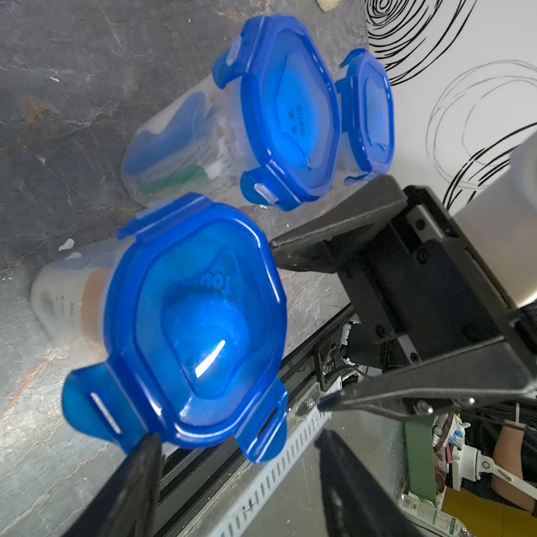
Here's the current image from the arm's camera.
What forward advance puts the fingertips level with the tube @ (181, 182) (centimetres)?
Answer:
About 13.6 cm, forward only.
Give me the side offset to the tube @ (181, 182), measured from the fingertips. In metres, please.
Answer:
For the tube @ (181, 182): 0.037 m to the left.
